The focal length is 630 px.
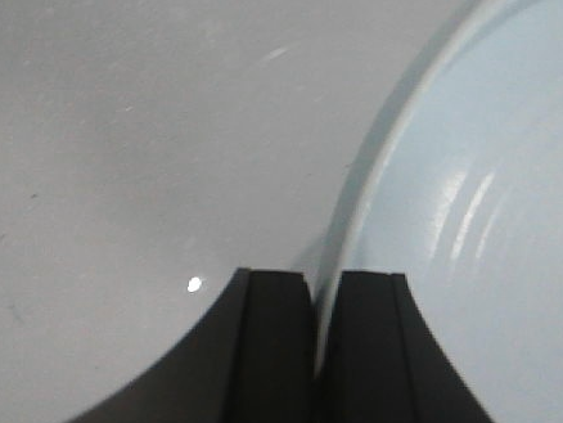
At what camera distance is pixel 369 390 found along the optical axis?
83 millimetres

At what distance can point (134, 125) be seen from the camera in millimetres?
225

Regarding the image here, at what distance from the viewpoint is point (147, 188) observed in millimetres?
229

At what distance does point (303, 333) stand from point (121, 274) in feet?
0.490

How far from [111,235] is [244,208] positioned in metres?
0.048

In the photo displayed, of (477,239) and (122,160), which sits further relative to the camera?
(122,160)

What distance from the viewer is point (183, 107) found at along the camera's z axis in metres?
0.227

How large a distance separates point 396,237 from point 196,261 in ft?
0.388

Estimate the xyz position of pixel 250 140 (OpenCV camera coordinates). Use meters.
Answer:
(-0.012, -0.026, 0.234)

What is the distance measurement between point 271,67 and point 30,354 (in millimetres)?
132

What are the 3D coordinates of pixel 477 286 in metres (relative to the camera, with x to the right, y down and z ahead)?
(0.045, 0.017, 0.145)

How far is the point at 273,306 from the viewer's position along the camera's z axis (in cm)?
10.4

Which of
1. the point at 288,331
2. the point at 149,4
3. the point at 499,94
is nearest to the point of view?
the point at 288,331

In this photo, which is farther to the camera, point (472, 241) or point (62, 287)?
point (62, 287)

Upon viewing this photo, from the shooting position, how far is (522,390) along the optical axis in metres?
0.158

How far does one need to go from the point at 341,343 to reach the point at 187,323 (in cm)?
15.5

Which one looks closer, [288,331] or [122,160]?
[288,331]

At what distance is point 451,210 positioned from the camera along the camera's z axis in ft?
0.449

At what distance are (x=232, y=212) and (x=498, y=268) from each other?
116 millimetres

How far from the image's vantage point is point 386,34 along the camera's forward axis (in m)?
0.238

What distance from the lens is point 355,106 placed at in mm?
240

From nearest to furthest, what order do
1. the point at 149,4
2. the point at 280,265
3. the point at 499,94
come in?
the point at 499,94 → the point at 149,4 → the point at 280,265

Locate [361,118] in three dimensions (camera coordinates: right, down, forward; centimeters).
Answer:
(3.1, -3.6, 24.2)
